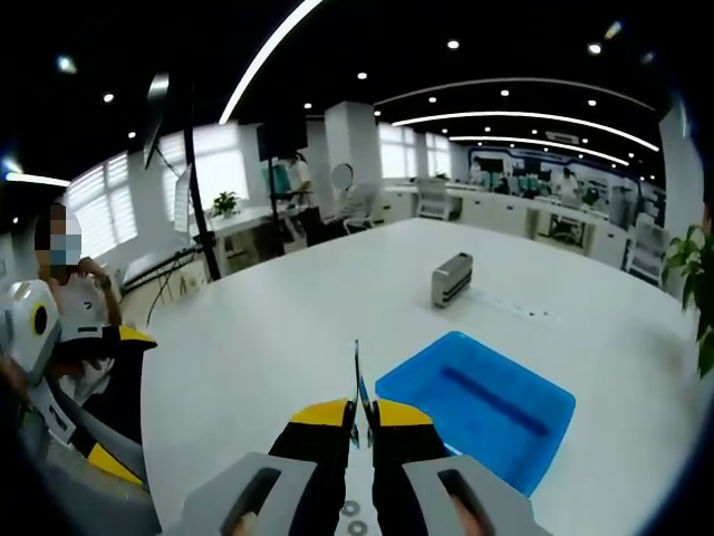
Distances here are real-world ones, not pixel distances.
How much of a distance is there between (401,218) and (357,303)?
2971 mm

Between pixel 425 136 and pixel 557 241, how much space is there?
160.32 inches

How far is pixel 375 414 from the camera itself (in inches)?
3.37

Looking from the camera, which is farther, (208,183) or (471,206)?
(208,183)

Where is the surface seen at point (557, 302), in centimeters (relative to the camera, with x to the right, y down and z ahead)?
(39.8, 3.4, 35.1)

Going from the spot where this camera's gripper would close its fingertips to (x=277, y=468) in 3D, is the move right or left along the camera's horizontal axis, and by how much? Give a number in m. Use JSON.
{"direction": "left", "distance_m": 0.027}

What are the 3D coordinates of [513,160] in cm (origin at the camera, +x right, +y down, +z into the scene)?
(357.0, -290.8, 403.1)

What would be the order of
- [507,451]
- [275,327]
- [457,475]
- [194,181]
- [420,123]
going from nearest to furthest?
1. [457,475]
2. [507,451]
3. [275,327]
4. [194,181]
5. [420,123]

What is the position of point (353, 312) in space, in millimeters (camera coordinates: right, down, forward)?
(-12, 46, 398)

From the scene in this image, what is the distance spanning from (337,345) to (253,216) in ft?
6.848

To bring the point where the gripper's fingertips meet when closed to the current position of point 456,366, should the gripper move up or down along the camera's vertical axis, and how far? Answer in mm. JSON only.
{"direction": "down", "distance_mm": 33}

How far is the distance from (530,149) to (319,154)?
4.826 meters

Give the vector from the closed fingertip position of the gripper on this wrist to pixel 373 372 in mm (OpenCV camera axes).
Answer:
(12, 44, 147)

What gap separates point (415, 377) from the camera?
0.225 meters

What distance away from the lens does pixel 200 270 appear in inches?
19.67

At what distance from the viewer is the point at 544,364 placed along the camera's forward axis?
0.758 ft

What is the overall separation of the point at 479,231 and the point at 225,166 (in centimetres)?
406.6

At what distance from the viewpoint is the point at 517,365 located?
0.185 m

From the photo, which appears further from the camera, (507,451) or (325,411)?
(507,451)

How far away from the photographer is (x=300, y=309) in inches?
16.44

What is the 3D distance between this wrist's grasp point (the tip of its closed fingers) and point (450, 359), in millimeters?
158

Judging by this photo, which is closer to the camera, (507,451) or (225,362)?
(507,451)

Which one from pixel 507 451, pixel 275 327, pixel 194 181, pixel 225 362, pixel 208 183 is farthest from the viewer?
pixel 208 183

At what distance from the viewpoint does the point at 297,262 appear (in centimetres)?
64.4

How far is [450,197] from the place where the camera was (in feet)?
8.491

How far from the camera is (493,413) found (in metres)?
0.189

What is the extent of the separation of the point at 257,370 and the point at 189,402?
4.45 inches
